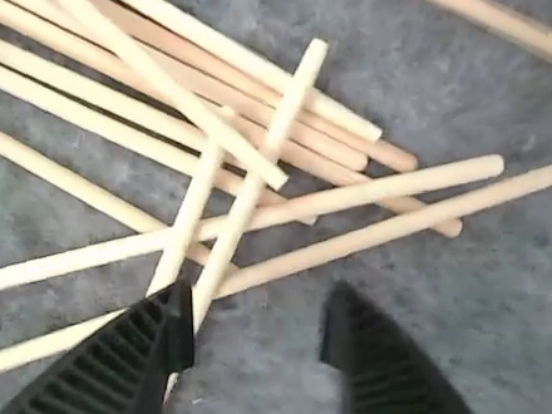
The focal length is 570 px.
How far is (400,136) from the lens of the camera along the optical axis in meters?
0.16

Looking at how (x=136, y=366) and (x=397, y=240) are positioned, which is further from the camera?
(x=397, y=240)

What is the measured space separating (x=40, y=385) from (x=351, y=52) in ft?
0.38

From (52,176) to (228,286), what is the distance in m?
0.06

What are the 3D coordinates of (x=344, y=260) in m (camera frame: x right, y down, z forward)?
(0.019, 0.015, 0.164)

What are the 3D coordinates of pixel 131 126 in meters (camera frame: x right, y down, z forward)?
(-0.041, -0.023, 0.157)

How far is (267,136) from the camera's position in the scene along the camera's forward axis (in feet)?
0.51

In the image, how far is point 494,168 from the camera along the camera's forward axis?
0.504ft

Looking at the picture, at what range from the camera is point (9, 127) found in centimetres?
15.6

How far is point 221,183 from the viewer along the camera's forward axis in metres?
0.16

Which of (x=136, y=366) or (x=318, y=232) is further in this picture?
(x=318, y=232)

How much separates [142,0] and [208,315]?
89 mm

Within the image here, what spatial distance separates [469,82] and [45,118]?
118 mm

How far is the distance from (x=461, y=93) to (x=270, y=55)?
5.3 centimetres

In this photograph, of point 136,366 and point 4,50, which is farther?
point 4,50

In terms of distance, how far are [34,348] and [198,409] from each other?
0.05m

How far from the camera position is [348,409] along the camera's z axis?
9.3 centimetres

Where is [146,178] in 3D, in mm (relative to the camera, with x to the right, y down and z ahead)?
(-37, -8, 158)

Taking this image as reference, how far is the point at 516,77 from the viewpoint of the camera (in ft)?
0.53

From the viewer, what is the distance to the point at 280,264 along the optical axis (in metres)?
0.15

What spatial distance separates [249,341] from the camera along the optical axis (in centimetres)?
16.4
